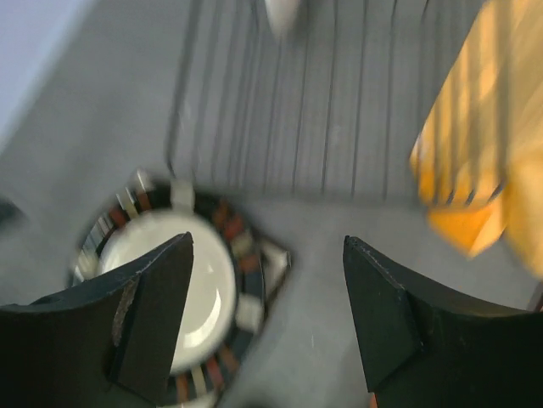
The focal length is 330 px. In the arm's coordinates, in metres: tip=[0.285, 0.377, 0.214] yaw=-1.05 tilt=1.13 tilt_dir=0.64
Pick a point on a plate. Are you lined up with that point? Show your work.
Plate: pixel (151, 212)
Where the gripper would land if lowered vertically: (315, 266)
Error right in the picture ≈ -0.176 m
Error up in the picture ≈ 0.059 m
Picture right, in the arm's axes = (cos(yaw), sin(yaw)) = (cos(-1.05), sin(-1.05)) = (0.498, -0.867)
Picture up, in the arm's axes = (-sin(yaw), cos(yaw)) = (0.867, 0.498)
Move = error right × picture right + error up × picture up = -0.176 × (0.498, -0.867) + 0.059 × (0.867, 0.498) = (-0.036, 0.182) m
Goal = tip + move = (0.285, 0.377) + (-0.036, 0.182) = (0.249, 0.559) m
Distance to move = √((-0.036)² + 0.182²) = 0.186 m
Lined up (within 0.02 m)? 0.186 ≥ 0.02, so no
